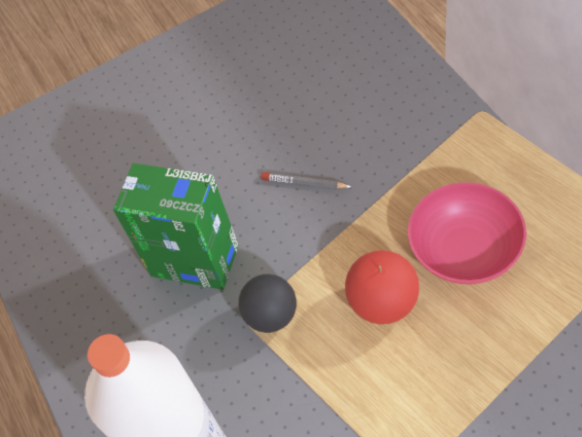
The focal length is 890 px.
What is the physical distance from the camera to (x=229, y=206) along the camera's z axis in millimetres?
1125

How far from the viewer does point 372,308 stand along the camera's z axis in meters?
0.960

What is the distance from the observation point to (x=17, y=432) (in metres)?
1.687

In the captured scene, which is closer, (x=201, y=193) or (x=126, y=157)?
(x=201, y=193)

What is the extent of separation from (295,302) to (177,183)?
188 millimetres

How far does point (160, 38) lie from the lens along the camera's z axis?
1295mm

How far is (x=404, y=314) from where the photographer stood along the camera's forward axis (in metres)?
0.975

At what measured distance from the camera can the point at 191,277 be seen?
1.056 metres

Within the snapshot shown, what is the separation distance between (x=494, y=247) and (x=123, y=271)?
17.69 inches

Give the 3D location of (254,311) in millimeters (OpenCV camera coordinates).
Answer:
(-41, 103, 978)

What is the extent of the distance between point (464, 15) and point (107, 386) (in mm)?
1099

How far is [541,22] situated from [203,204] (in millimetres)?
695

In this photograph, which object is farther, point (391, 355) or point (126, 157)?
point (126, 157)

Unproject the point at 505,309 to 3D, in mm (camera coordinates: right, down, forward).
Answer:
(242, 103, 1001)

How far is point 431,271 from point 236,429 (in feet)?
0.913

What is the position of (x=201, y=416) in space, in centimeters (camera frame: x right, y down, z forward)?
(-8.2, 18.1, 81.2)

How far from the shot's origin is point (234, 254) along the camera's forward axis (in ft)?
3.550

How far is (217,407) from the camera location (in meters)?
0.987

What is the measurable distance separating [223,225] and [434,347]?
0.276m

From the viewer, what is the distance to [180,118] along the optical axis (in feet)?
3.975

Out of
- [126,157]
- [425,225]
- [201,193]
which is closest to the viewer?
[201,193]

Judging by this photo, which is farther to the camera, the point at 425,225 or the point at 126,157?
the point at 126,157

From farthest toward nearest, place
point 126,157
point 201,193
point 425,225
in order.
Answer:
point 126,157 → point 425,225 → point 201,193
